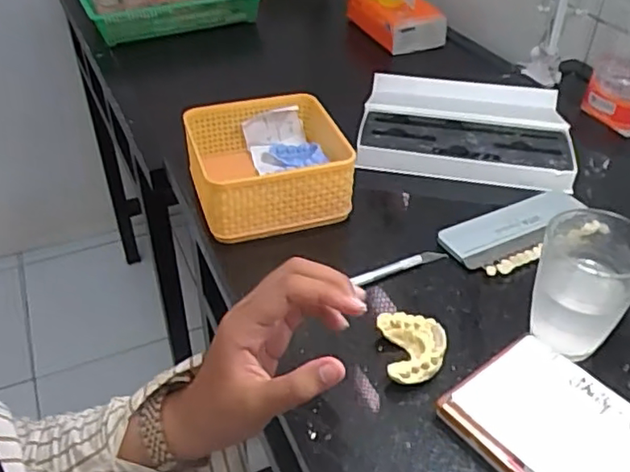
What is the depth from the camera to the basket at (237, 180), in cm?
56.7
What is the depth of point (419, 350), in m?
0.412
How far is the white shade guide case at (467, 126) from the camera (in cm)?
67.7
